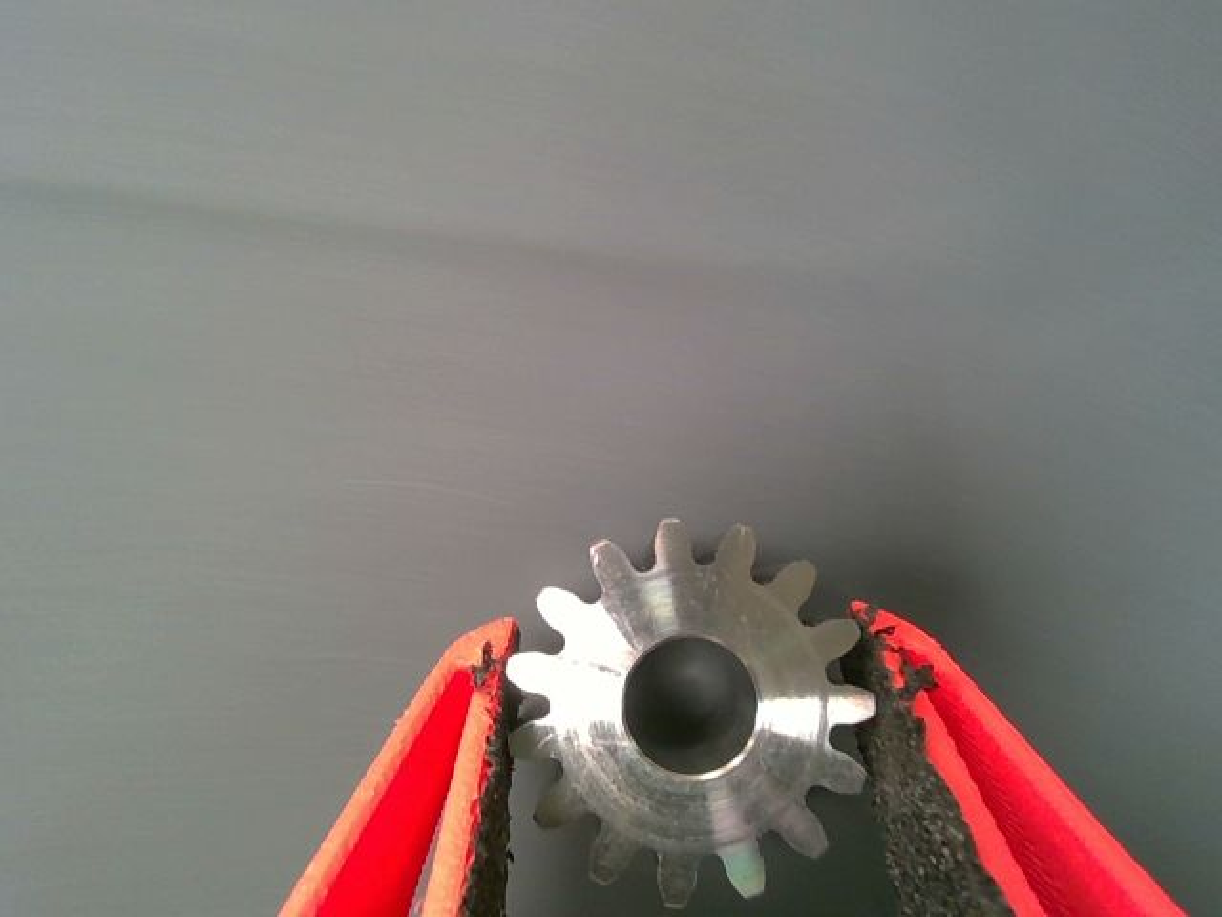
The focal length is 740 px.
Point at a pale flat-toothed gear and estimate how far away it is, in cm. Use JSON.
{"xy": [732, 658], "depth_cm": 7.9}
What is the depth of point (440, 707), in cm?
7.6
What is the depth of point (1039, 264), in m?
0.133
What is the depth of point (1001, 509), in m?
0.123
